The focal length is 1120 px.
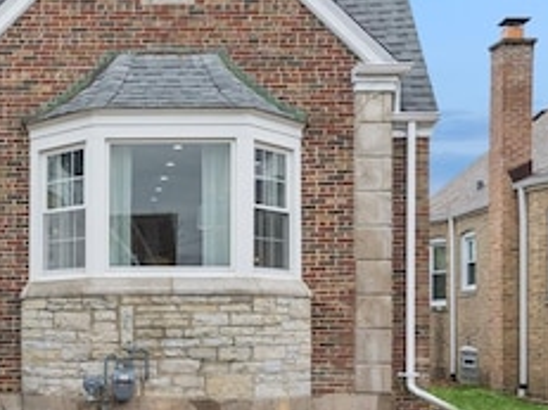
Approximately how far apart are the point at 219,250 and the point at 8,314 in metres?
2.68

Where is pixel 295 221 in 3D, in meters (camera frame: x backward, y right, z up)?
(-13.12, 0.23, -0.18)

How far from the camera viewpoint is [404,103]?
14.2 meters

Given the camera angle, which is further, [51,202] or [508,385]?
[508,385]

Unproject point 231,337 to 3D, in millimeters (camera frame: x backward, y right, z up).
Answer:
(-12313, -479, -1437)

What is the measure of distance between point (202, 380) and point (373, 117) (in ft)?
12.1

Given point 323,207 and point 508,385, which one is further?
point 508,385

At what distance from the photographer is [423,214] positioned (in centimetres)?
1415

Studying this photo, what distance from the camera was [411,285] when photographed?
14208 mm

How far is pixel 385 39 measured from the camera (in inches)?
586

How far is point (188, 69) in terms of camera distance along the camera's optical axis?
12.9 metres

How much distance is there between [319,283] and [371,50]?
110 inches

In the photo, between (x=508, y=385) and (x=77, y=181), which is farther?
(x=508, y=385)

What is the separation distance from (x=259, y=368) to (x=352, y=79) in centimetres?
357

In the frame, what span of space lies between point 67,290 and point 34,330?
0.70 m

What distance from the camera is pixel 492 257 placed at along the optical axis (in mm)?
23372

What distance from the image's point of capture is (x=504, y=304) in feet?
74.8

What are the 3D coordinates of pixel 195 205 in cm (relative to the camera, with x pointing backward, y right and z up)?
(-1252, -88, 0)

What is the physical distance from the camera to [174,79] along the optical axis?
12673 mm

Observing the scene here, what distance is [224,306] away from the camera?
12280 mm

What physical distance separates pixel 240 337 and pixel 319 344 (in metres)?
1.31
